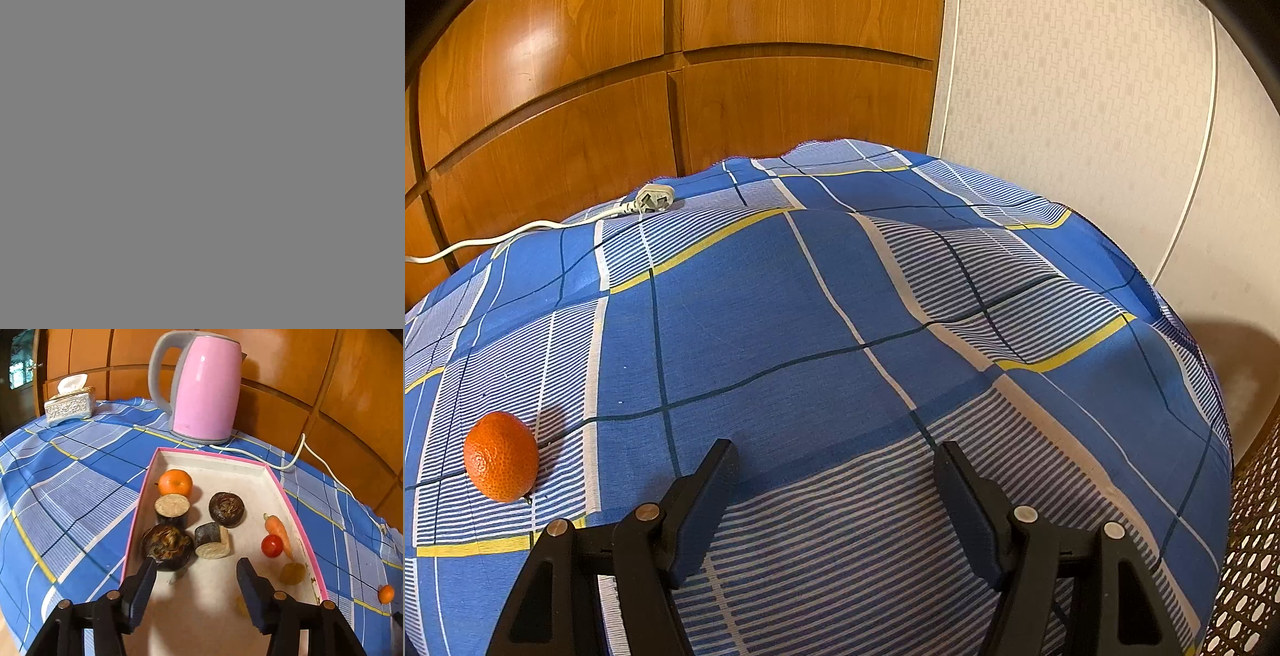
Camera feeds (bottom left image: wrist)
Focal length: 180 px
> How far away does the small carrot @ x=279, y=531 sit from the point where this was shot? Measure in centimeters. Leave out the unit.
19.2
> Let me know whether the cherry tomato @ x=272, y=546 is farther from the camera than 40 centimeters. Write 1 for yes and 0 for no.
0
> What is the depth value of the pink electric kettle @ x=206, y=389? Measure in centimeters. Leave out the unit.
29.1
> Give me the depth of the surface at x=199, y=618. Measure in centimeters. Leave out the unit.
12.0
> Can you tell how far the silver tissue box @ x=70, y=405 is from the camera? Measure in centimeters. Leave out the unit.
38.9
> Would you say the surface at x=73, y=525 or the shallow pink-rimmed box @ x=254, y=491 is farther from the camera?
shallow pink-rimmed box @ x=254, y=491
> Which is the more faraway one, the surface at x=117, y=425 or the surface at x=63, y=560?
surface at x=117, y=425
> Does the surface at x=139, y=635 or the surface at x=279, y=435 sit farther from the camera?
surface at x=279, y=435
